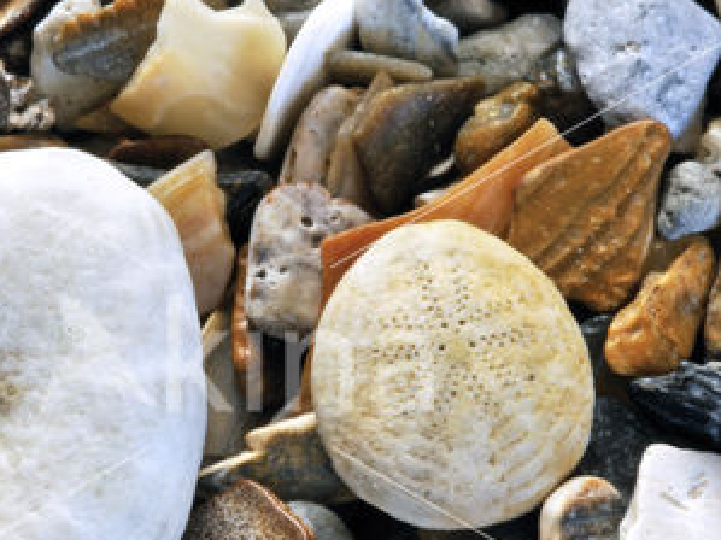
Input: Judging by the image, how wide do you think the brown pebble @ (594, 213) is? Report lengths in meters. Number only.
Output: 0.010
Input: What's the camera depth reading for the brown pebble @ (594, 213)? Report lengths in meters. Number only.
Output: 0.134
